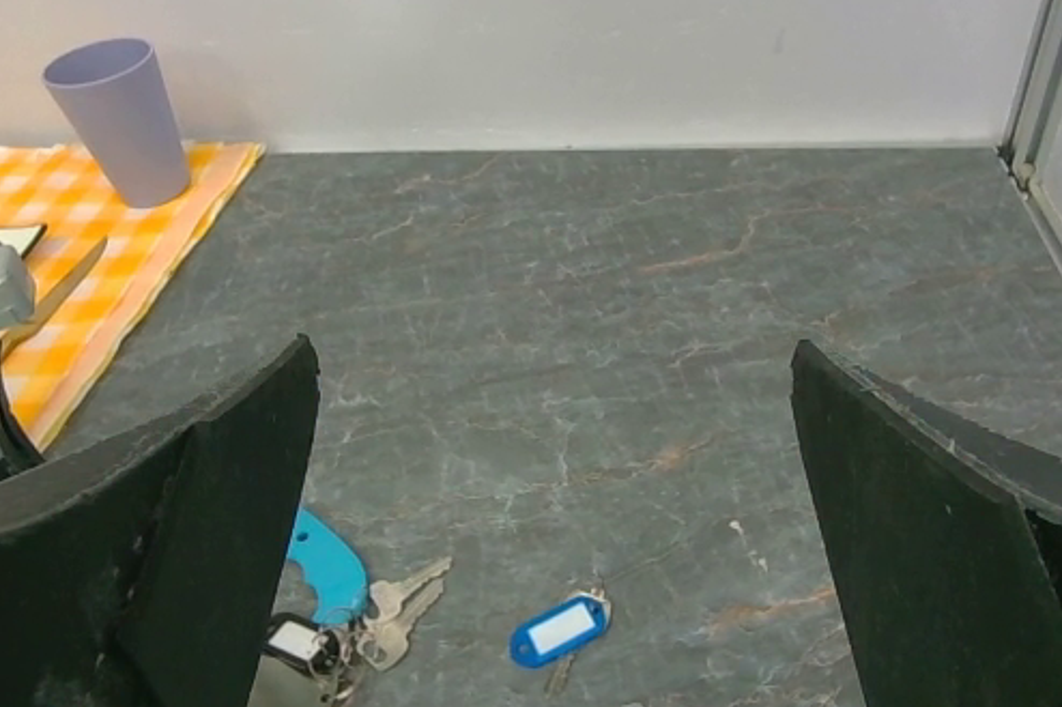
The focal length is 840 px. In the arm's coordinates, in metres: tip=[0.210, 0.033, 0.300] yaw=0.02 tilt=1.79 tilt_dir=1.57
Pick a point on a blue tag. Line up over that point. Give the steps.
Blue tag: at (579, 619)
Going straight down, the gripper lands: below the image
Gap right in the image ≈ -0.016 m
Gap up in the image ≈ 0.109 m
Image right, in the arm's axes = (cos(yaw), sin(yaw)) = (cos(0.02), sin(0.02)) = (1.000, 0.020)
Image up, in the arm's axes = (-sin(yaw), cos(yaw)) = (-0.020, 1.000)
Move = gap right · image right + gap up · image up = -0.016 · (1.000, 0.020) + 0.109 · (-0.020, 1.000) = (-0.018, 0.109) m
New position = tip + move = (0.210, 0.033) + (-0.018, 0.109) = (0.192, 0.142) m
Distance to move = √((-0.018)² + 0.109²) = 0.110 m
Lined up before moving (within 0.02 m)? 0.110 ≥ 0.02, so no
